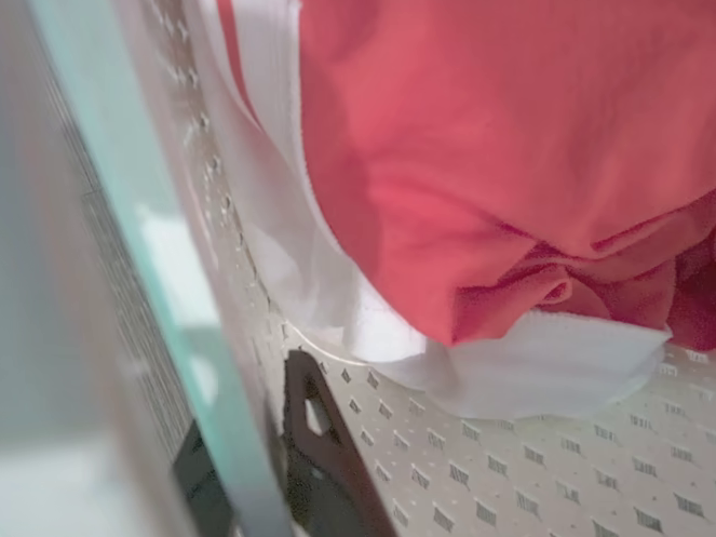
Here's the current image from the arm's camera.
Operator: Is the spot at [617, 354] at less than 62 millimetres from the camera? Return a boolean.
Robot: False
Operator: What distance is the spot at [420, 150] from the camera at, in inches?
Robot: 4.3 inches or so.
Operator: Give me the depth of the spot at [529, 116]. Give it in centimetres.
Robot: 11.4 centimetres.
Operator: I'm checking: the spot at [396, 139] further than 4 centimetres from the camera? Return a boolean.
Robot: True
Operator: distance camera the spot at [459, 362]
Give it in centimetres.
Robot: About 14.8 centimetres from the camera.
